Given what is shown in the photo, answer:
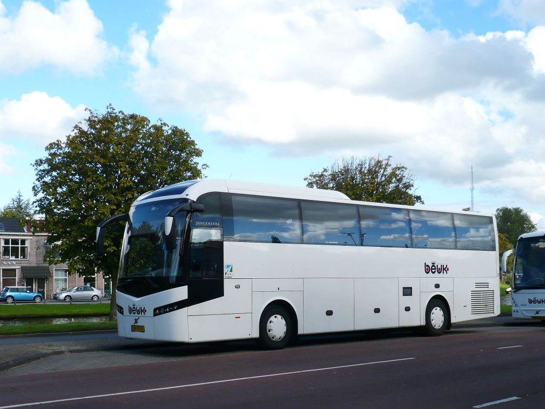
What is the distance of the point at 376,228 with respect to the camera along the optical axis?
1772 cm

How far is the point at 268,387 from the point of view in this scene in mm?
9383

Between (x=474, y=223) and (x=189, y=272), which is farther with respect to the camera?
(x=474, y=223)

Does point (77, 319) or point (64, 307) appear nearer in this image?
point (77, 319)

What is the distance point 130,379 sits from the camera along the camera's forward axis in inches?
413

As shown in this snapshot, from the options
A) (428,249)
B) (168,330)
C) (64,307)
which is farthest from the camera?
(64,307)

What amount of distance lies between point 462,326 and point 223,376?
1566 cm

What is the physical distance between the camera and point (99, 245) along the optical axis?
14145 mm

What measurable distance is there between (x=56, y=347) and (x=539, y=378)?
10.2 metres

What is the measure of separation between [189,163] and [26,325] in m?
10.4

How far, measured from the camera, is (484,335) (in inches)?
755

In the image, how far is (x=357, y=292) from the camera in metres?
17.2

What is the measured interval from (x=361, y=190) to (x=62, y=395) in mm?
33876

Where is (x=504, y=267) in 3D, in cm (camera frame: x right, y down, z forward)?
(774, 211, 2226)

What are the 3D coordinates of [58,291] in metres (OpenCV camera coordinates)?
(-21.72, 8.81, 67.71)

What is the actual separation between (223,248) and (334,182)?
3086 centimetres

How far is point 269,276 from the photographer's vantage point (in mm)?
15203

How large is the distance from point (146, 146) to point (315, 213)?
49.2 feet

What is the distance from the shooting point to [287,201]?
1578 centimetres

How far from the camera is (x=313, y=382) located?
9.81 metres

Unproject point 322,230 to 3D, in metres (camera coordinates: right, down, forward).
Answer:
(1.22, 0.65, 16.39)

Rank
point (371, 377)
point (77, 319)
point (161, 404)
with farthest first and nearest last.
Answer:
point (77, 319)
point (371, 377)
point (161, 404)

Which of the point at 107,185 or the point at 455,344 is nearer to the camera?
the point at 455,344
